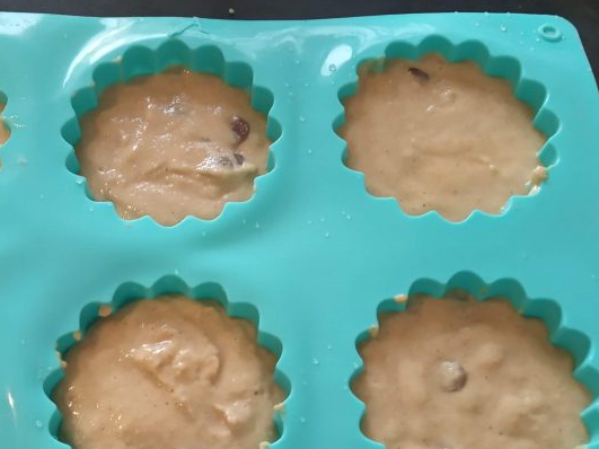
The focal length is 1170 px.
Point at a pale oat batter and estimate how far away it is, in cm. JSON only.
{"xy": [169, 401], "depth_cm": 35.0}
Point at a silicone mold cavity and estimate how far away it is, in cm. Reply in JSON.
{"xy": [557, 339], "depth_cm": 35.6}
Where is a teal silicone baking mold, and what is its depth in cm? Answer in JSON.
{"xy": [228, 262], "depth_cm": 36.0}
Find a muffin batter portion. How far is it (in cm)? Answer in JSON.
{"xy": [470, 399], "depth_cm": 34.9}
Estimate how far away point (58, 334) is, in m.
0.353
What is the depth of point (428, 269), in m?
0.356
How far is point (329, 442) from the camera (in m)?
0.338
